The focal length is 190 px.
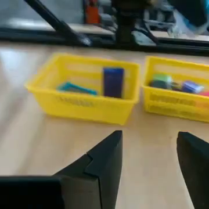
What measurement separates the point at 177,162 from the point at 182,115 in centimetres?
8.8

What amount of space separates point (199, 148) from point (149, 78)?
286 millimetres

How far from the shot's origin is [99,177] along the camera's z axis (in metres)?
0.059

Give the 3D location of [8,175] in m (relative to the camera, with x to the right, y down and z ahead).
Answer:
(-0.107, 0.080, 0.228)

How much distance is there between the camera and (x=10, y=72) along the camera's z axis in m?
0.397

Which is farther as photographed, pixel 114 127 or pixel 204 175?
pixel 114 127

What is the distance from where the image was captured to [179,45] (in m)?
0.502

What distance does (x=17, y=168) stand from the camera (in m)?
0.234

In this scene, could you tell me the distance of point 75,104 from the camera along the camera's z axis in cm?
27.0

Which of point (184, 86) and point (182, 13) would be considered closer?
point (182, 13)

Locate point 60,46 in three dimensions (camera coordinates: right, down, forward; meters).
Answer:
(-0.110, -0.150, 0.503)

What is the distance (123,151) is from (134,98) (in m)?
0.072

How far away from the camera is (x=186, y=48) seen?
484mm

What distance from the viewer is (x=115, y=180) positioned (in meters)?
0.083

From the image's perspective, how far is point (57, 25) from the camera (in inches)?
19.03

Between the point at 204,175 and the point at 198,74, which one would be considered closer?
the point at 204,175

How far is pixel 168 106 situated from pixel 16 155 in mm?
220
